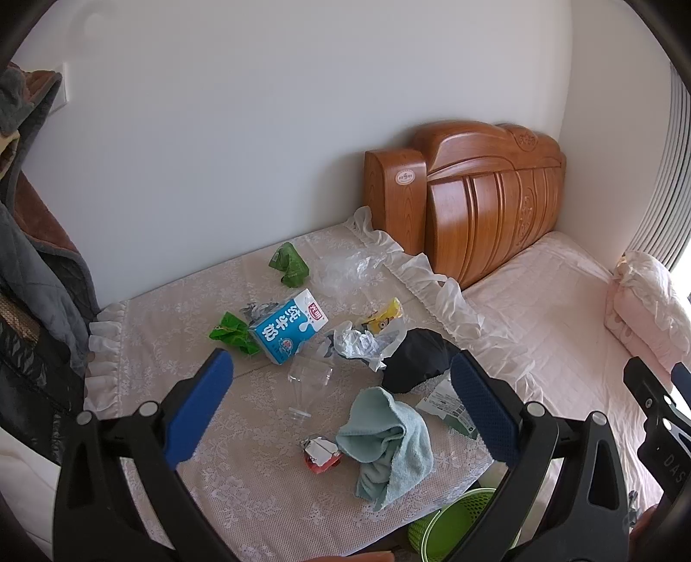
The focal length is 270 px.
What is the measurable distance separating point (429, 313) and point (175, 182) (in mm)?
544

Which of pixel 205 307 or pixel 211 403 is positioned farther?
pixel 205 307

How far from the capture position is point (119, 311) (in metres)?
0.446

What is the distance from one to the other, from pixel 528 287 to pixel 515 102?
2.573 ft

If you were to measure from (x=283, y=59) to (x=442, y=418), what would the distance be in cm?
66.1

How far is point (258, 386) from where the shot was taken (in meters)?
0.358

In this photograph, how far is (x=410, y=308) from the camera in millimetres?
468

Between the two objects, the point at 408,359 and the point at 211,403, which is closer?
the point at 211,403

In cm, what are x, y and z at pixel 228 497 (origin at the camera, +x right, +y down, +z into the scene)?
(-14.2, 27.3, 23.1)

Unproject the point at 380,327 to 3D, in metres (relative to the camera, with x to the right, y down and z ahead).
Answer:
(0.062, 0.071, 0.407)

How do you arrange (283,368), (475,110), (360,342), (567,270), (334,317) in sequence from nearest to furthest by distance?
(360,342), (283,368), (334,317), (475,110), (567,270)

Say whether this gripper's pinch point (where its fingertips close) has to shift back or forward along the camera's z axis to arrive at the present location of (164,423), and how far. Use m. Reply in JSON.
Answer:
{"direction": "back", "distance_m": 0.072}

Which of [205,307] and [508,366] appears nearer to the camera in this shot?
[508,366]

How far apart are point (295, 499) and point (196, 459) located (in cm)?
14.6

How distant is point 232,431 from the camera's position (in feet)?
0.994

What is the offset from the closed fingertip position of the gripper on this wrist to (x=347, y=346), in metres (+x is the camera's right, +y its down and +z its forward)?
(0.009, 0.047, 0.198)

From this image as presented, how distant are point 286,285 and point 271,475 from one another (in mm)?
344

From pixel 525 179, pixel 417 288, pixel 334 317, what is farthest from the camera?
pixel 525 179

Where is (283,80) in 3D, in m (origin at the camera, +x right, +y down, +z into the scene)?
(-0.112, -0.393, 0.402)

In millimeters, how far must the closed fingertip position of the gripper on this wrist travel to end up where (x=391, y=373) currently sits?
243

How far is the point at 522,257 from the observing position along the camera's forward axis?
1.069m

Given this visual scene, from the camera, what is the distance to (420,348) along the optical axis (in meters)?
0.357

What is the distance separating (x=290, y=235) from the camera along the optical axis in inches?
24.83

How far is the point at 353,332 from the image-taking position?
0.339 metres

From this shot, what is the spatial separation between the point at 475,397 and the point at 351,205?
2.066 ft

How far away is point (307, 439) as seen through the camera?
303 mm

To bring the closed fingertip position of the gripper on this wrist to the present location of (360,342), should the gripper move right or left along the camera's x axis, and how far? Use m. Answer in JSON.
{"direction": "right", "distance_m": 0.026}
